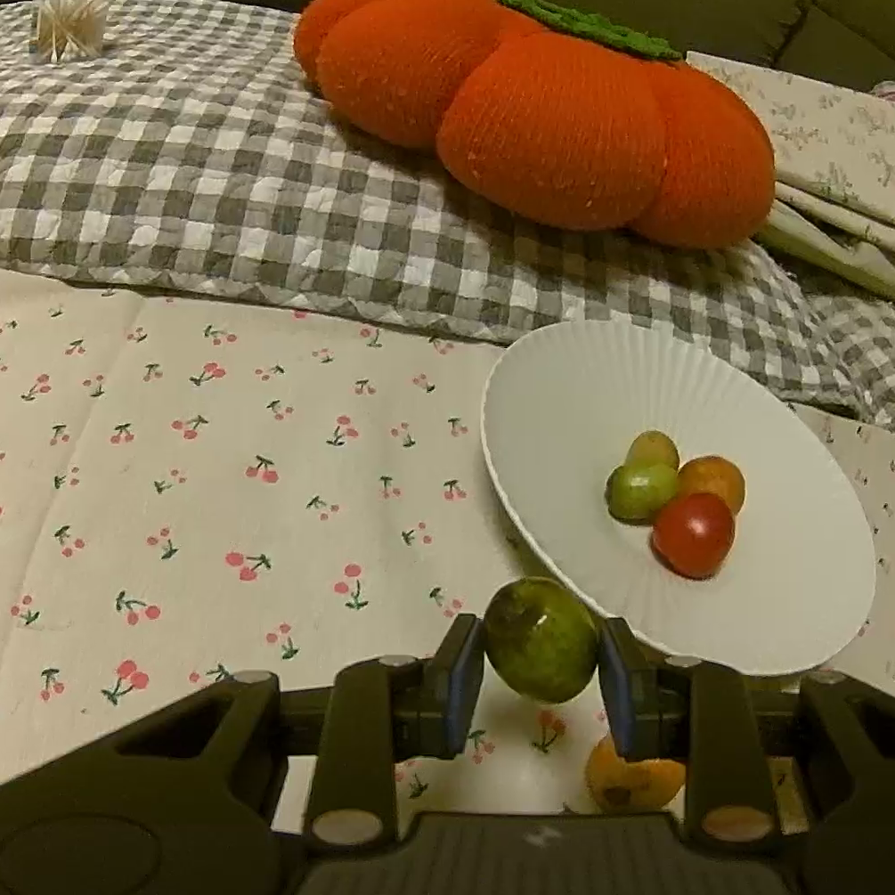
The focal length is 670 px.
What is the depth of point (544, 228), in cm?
39.6
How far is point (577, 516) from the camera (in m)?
0.298
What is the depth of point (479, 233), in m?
0.371
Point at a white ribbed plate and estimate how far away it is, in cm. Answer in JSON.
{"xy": [550, 394], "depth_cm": 32.9}
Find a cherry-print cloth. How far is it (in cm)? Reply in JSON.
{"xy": [104, 457], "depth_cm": 23.7}
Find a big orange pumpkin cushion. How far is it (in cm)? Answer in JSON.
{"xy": [541, 109], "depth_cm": 31.6}
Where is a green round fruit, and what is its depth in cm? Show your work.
Position in the image: (541, 625)
Endpoints: (490, 601), (591, 679)
Size in pixels = √((591 - 490)² + (679 - 601)²) = 128 px
True size ≈ 3.0 cm
Depth = focal length · true size / size in pixels = 670 · 3.0 / 128 = 15.7 cm
